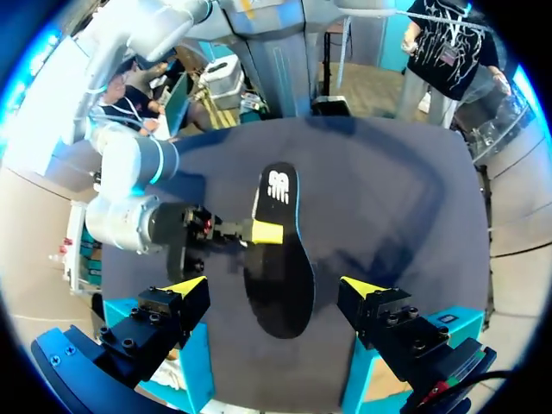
Q: How far into the scene is the spot at pixel (x=187, y=147), counting from the camera, in centimeters? Reply in plain English.
A: From the lens, the spot at pixel (x=187, y=147) is about 60.2 cm away.
Q: How much distance separates the camera from the spot at pixel (x=389, y=82), in centimeters? Reply in plain English.
A: The spot at pixel (x=389, y=82) sits 141.9 cm from the camera.
Q: Estimate how far from the lens the spot at pixel (x=291, y=231) is. I need it in centimeters. Reply in plain English.
A: The image puts the spot at pixel (x=291, y=231) at a depth of 23.2 cm.
Q: Find the depth of the spot at pixel (x=164, y=281). I need it in centimeters. Reply in plain English.
A: From the viewpoint of this photo, the spot at pixel (x=164, y=281) is 47.8 cm away.
Q: Who's farther from the camera here, the spot at pixel (x=192, y=172) or the spot at pixel (x=215, y=295)? Reply in plain English.
A: As for the spot at pixel (x=192, y=172) and the spot at pixel (x=215, y=295), the farther away is the spot at pixel (x=192, y=172).
Q: Tell me the distance between the spot at pixel (x=389, y=82) and the spot at pixel (x=192, y=172). I need it in centimeters. Reply in plain English.
A: Measured point to point, the spot at pixel (x=389, y=82) and the spot at pixel (x=192, y=172) are 229.9 cm apart.
